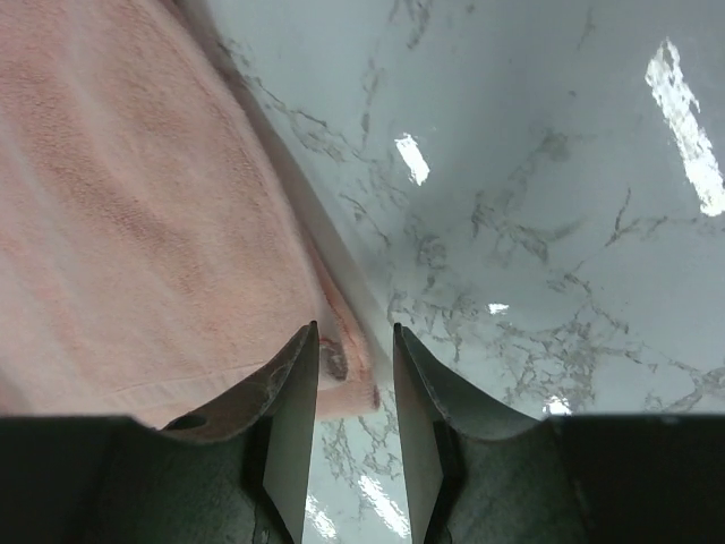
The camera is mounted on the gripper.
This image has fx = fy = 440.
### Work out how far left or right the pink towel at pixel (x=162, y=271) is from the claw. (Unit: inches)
left: 3.3 in

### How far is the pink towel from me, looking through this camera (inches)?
7.6 in

